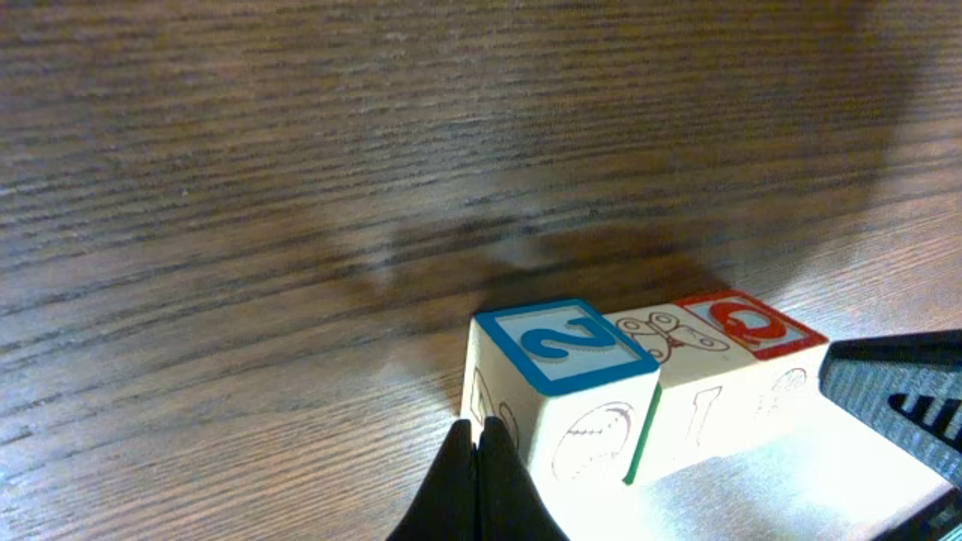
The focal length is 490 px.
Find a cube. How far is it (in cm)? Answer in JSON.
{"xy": [559, 374], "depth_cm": 9.2}
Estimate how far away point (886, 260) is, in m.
0.185
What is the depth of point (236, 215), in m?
0.080
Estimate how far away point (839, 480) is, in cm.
27.3
